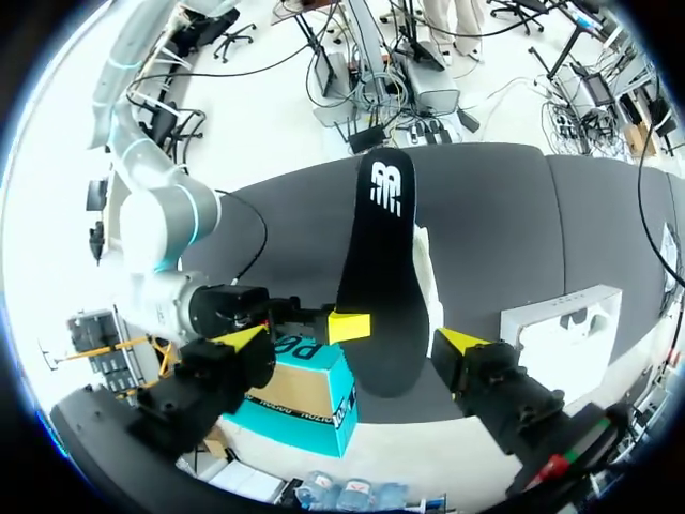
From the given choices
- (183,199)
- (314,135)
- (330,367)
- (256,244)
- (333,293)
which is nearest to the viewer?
(183,199)

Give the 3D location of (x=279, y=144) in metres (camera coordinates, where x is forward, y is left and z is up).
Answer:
(1.408, 0.473, 0.759)

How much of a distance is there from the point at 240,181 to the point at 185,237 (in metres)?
1.481

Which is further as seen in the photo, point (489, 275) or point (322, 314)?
point (489, 275)

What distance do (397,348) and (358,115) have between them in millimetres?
1252

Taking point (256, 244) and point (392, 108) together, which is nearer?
point (256, 244)

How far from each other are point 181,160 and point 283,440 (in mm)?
2515

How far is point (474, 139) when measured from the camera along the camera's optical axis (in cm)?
107.7

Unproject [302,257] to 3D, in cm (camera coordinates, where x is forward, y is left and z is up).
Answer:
(53.9, 10.8, -1.3)

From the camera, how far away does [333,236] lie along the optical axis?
51.6cm

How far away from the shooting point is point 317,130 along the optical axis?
1.332 metres

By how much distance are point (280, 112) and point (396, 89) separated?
35.43 inches

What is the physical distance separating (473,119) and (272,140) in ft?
4.444

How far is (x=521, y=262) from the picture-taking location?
39.8 cm

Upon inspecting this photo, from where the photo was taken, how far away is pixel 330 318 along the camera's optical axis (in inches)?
7.18

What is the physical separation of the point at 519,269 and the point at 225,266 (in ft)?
2.594

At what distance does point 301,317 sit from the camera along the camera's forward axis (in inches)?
7.89

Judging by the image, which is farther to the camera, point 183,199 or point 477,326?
point 477,326

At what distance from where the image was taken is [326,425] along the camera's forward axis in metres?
0.494

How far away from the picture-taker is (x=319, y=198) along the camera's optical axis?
524 mm

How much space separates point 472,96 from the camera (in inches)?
41.32

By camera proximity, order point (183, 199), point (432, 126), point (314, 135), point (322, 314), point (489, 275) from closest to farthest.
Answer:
point (322, 314) < point (183, 199) < point (489, 275) < point (432, 126) < point (314, 135)

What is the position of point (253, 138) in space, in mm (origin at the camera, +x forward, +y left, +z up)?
(1476, 726, 875)
